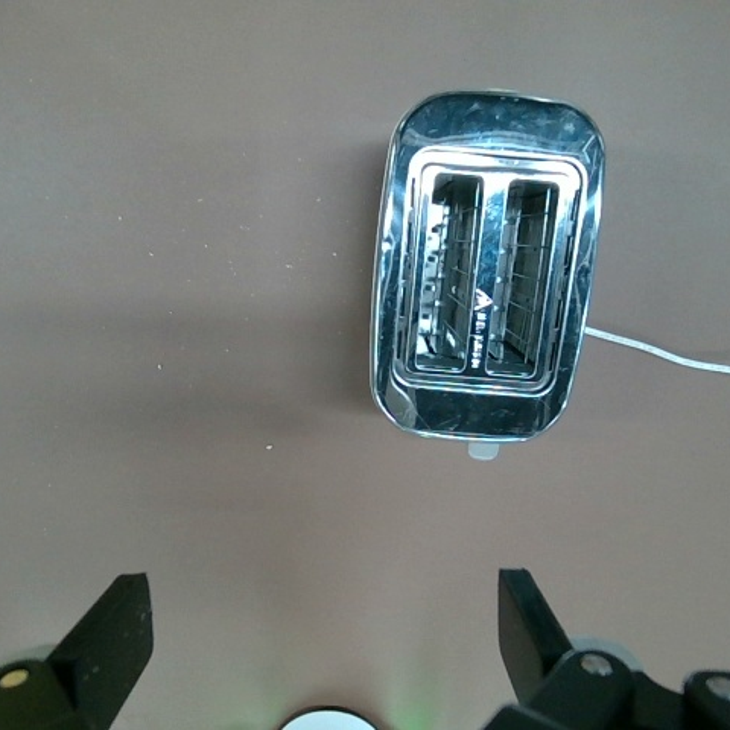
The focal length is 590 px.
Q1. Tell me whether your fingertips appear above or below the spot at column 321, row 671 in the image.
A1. above

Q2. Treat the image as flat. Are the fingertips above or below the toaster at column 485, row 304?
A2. below

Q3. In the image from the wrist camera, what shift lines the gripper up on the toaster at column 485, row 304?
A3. right by 10.0cm, up by 7.4cm

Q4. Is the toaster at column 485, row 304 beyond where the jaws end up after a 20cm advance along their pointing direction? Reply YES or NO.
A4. YES

